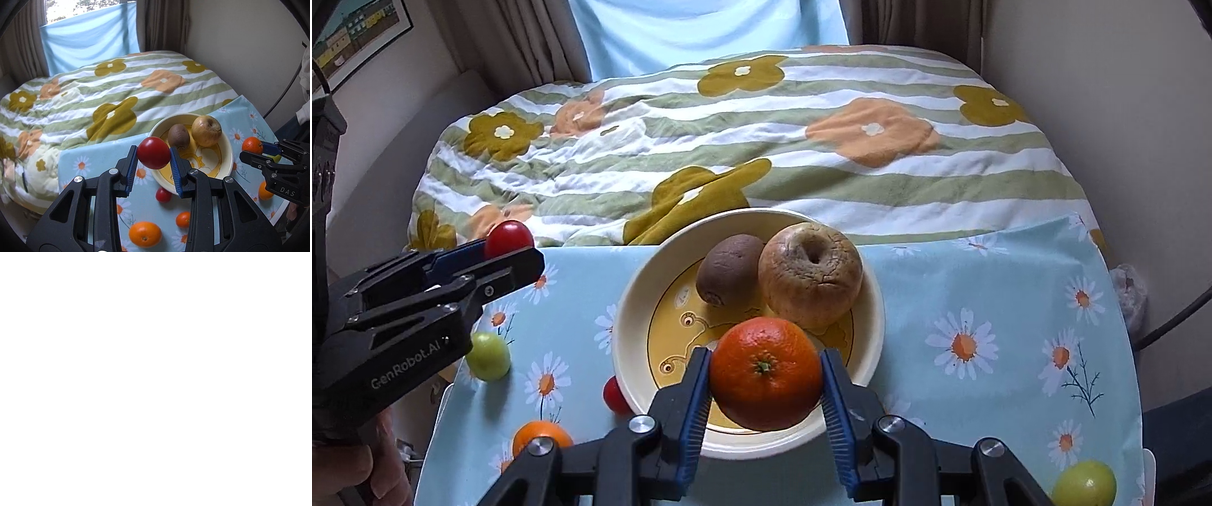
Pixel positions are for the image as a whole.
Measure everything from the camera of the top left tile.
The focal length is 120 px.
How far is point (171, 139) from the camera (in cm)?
25.0
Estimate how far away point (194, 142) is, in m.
0.276
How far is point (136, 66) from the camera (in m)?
0.871
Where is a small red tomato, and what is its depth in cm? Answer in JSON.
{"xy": [163, 195], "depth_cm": 18.6}
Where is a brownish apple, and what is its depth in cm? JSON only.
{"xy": [206, 130], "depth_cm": 22.6}
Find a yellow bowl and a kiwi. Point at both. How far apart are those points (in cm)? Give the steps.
Yellow bowl: at (227, 144), depth ≈ 24.5 cm
Kiwi: at (178, 136), depth ≈ 24.6 cm
Difference across the image ≈ 12.8 cm
Depth difference = 24.6 - 24.5 = 0.1 cm
Straight-line distance = √(difference across the image² + depth difference²) = √(12.8² + 0.1²) = 12.8 cm
